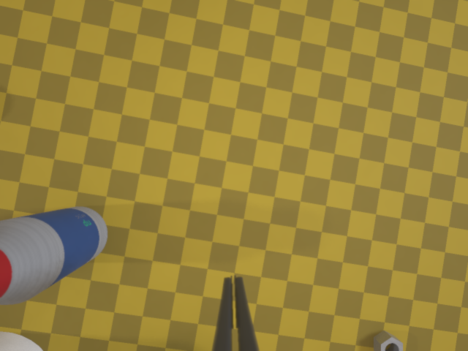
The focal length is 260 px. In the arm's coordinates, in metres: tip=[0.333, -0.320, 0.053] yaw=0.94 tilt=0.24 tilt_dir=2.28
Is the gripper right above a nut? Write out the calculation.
Nut: at (386, 339)
Where the gripper would land: (224, 232)
Error right in the image ≈ 0.131 m
Error up in the image ≈ -0.093 m
Image right, in the arm's axes = (cos(yaw), sin(yaw)) = (cos(0.94), sin(0.94)) = (0.590, 0.808)
Image up, in the arm's axes = (-sin(yaw), cos(yaw)) = (-0.808, 0.590)
Move = error right × image right + error up × image up = 0.131 × (0.590, 0.808) + (-0.093) × (-0.808, 0.590) = (0.152, 0.051) m
New position = tip + move = (0.333, -0.320) + (0.152, 0.051) = (0.485, -0.269) m
Distance to move = √(0.152² + 0.051²) = 0.160 m
Lined up (within 0.02 m)? 0.160 ≥ 0.02, so no
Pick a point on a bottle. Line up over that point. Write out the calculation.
Bottle: at (46, 249)
Where the gripper would land: (224, 232)
Error right in the image ≈ -0.098 m
Error up in the image ≈ 0.010 m (measured parallel to the ground, though from here the point appears below the landing spot)
Image right, in the arm's axes = (cos(yaw), sin(yaw)) = (cos(0.94), sin(0.94)) = (0.590, 0.808)
Image up, in the arm's axes = (-sin(yaw), cos(yaw)) = (-0.808, 0.590)
Move = error right × image right + error up × image up = -0.098 × (0.590, 0.808) + 0.010 × (-0.808, 0.590) = (-0.066, -0.073) m
New position = tip + move = (0.333, -0.320) + (-0.066, -0.073) = (0.267, -0.393) m
Distance to move = √((-0.066)² + (-0.073)²) = 0.098 m
Lined up to begin with (within 0.02 m)? 0.098 ≥ 0.02, so no
